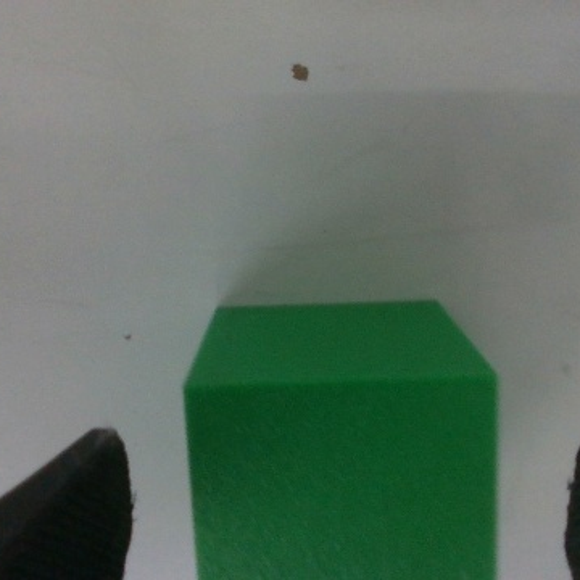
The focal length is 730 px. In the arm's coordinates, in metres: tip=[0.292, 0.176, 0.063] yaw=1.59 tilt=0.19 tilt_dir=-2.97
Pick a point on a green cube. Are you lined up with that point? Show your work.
Green cube: pixel (340, 435)
Where the gripper would land: (351, 479)
Offset right in the image ≈ -0.002 m
Offset up in the image ≈ 0.007 m
Image right, in the arm's axes = (cos(yaw), sin(yaw)) = (cos(1.59), sin(1.59)) = (-0.019, 1.000)
Image up, in the arm's axes = (-sin(yaw), cos(yaw)) = (-1.000, -0.019)
Move = offset right × image right + offset up × image up = -0.002 × (-0.019, 1.000) + 0.007 × (-1.000, -0.019) = (-0.007, -0.002) m
New position = tip + move = (0.292, 0.176) + (-0.007, -0.002) = (0.285, 0.174) m
Distance to move = √((-0.007)² + (-0.002)²) = 0.007 m
Lined up (within 0.02 m)? 0.007 < 0.02, so yes
